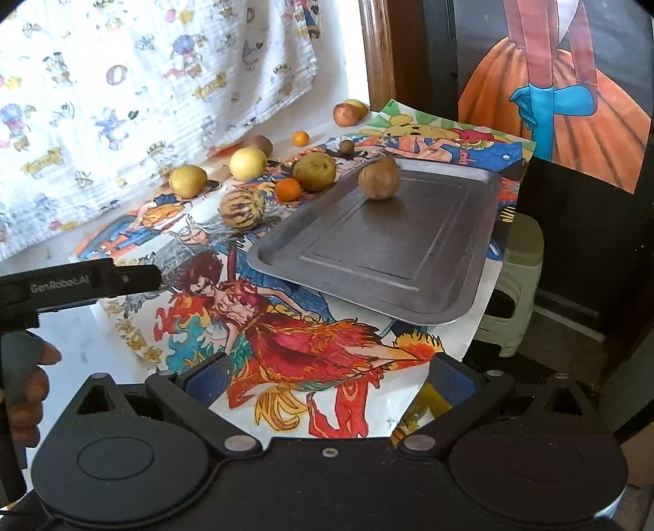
<question>I'm trying to figure out the layout here. Is the green pear-shaped fruit near column 315, row 170 on the left or the right of the printed cloth near column 142, row 82 in the photo?</question>
<answer>right</answer>
<question>Does the green pear-shaped fruit near column 315, row 170 measure wider than 0.9 inches? True or false?</question>
<answer>True</answer>
<question>In the photo, compared with the printed cloth near column 142, row 82, is the green pear-shaped fruit near column 315, row 170 down or up?</question>
<answer>down</answer>
